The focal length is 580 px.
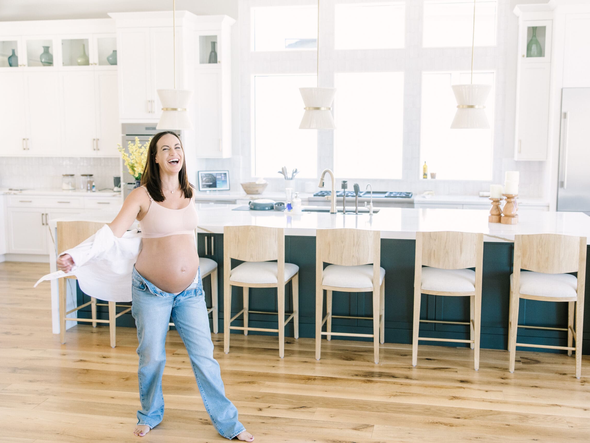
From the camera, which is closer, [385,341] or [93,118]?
[385,341]

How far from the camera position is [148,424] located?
2.97 metres

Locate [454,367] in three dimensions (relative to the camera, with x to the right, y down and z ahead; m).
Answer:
(1.05, 0.96, 3.82)

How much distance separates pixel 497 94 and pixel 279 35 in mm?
2645

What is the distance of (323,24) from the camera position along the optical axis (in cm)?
691

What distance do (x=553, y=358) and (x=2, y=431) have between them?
11.2ft

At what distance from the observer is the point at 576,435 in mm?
2913

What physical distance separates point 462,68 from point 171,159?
4.83m

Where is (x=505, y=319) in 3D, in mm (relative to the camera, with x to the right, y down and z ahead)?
(1483, 688, 4112)

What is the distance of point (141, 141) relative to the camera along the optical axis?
6561 mm

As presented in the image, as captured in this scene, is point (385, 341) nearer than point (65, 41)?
Yes

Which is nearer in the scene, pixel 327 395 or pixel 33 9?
pixel 327 395

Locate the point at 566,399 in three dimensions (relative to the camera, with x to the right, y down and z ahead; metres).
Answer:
(1.55, 1.02, 3.33)

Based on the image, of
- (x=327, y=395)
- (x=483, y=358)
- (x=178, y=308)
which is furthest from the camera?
(x=483, y=358)

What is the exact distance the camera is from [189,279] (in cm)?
282

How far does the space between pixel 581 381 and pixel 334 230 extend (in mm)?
1781

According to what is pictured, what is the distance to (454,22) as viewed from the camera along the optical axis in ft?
21.8

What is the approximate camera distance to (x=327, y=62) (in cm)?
693

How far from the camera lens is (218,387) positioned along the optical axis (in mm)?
2845

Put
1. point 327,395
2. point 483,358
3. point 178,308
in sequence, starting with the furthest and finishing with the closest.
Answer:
point 483,358, point 327,395, point 178,308

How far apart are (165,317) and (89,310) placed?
2.24m

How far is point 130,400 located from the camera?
11.0 ft

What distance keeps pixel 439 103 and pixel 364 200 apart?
1.62m
